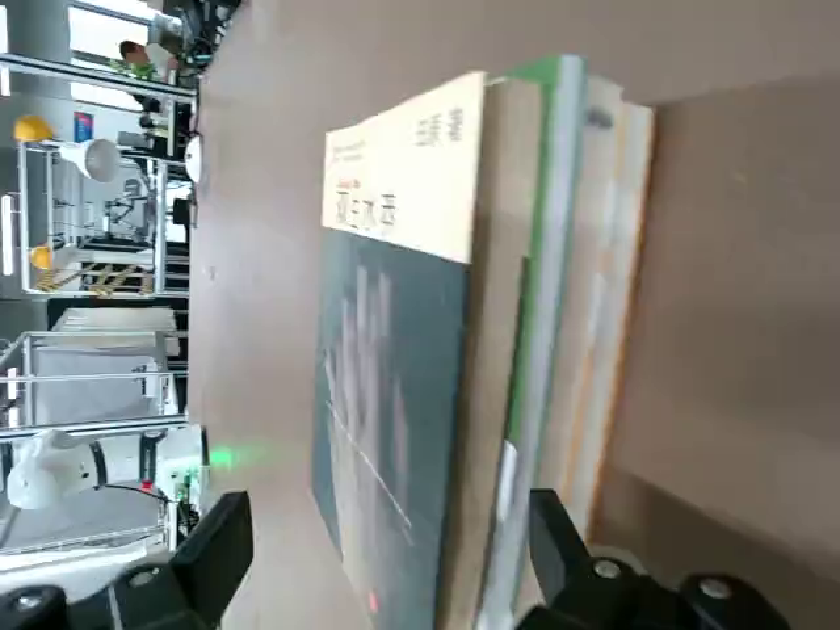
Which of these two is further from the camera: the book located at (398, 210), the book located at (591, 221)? book located at (398, 210)
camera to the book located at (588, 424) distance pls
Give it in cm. 17.3
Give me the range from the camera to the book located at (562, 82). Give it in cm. 13.6
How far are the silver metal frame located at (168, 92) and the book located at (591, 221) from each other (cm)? 192.1
